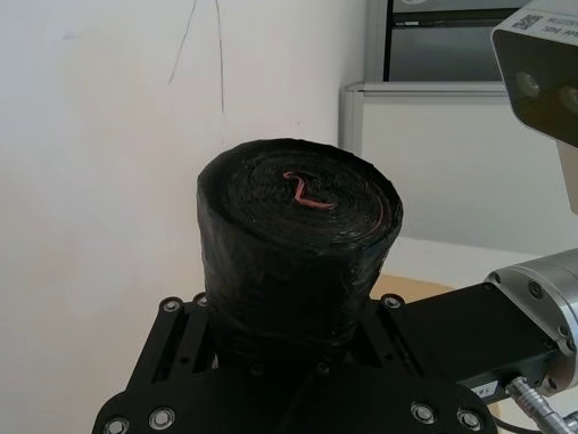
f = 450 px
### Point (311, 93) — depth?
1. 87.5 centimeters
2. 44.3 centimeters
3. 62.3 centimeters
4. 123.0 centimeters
3

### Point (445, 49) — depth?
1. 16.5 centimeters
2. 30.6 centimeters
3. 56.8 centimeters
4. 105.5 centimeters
4

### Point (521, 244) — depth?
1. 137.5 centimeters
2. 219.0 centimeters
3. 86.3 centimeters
3

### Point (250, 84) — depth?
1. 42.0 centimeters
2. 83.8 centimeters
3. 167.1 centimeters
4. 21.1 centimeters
1

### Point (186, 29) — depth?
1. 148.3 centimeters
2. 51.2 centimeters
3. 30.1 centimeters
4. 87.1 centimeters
3

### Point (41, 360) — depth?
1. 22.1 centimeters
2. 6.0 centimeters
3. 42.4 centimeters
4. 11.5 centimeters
1

